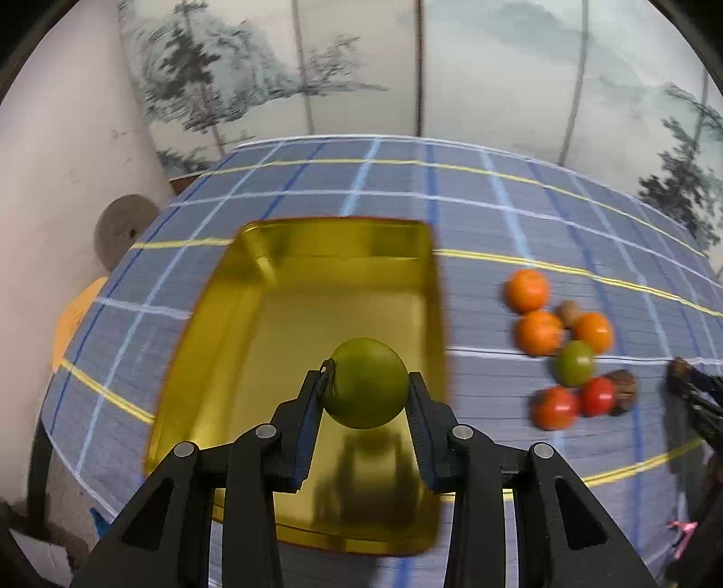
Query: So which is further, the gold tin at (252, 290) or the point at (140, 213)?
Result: the point at (140, 213)
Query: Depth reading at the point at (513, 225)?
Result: approximately 11.7 in
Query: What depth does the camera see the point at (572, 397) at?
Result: approximately 5.6 in
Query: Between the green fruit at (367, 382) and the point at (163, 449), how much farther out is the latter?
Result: approximately 1.2 in
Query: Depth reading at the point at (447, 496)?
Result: approximately 5.5 in
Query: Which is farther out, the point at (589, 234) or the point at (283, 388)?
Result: the point at (589, 234)
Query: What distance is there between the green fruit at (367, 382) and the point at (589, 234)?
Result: approximately 15.6 in
